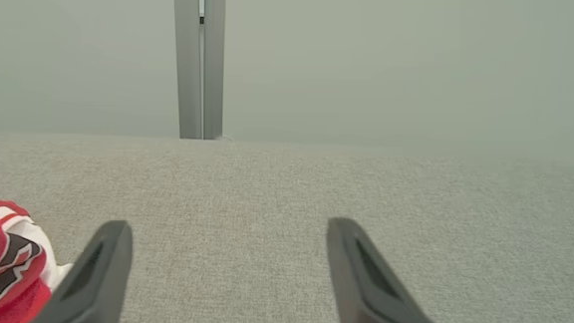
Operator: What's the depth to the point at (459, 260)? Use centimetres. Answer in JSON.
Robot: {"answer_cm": 33.9}
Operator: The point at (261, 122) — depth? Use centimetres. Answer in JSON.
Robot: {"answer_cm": 69.9}
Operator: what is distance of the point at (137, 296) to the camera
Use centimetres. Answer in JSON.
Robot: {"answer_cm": 26.9}
